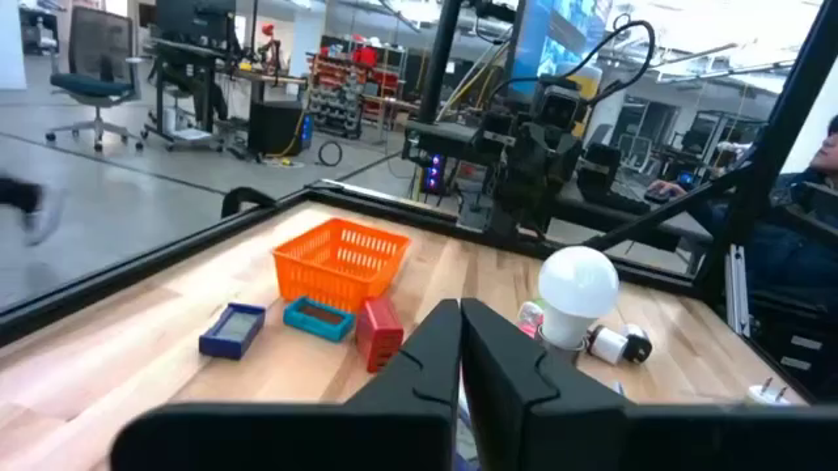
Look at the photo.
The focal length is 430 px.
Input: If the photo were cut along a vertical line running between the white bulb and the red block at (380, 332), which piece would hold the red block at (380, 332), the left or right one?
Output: left
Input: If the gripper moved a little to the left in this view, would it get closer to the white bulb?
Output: no
